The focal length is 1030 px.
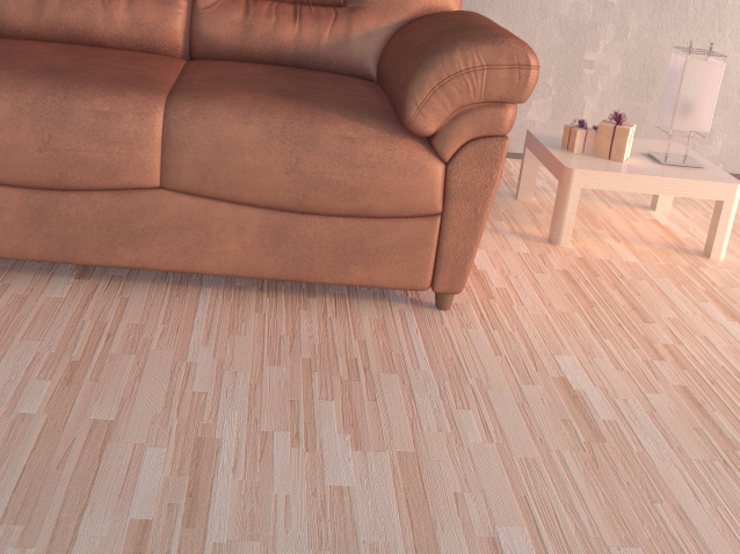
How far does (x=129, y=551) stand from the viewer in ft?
4.77

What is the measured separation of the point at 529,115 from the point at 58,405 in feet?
8.84

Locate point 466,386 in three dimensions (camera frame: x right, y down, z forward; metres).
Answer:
(0.20, 0.22, 2.09)

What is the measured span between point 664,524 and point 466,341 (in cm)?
73

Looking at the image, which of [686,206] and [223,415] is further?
[686,206]

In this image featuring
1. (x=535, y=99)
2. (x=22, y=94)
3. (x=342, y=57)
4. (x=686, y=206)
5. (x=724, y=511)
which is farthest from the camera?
(x=535, y=99)

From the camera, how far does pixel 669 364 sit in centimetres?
232

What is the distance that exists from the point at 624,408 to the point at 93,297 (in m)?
1.18

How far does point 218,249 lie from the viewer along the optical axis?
2351 millimetres

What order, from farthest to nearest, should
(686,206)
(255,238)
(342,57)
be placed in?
1. (686,206)
2. (342,57)
3. (255,238)

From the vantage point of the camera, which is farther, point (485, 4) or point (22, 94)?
point (485, 4)

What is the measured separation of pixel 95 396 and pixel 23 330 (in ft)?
1.08

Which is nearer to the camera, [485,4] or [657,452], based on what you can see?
[657,452]

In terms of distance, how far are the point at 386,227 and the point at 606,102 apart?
6.65ft

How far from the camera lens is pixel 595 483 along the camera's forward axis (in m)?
1.78

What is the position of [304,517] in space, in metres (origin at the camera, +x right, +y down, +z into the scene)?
(-0.10, 0.37, 1.58)

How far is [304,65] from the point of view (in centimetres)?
281

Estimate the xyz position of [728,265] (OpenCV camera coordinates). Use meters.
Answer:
(1.07, -0.03, 3.08)

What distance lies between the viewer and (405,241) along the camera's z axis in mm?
2380

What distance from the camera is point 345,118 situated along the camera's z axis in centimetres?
231

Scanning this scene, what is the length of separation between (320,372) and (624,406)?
622 mm

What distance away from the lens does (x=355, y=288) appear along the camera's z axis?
8.37ft

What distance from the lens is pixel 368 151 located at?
2.28m
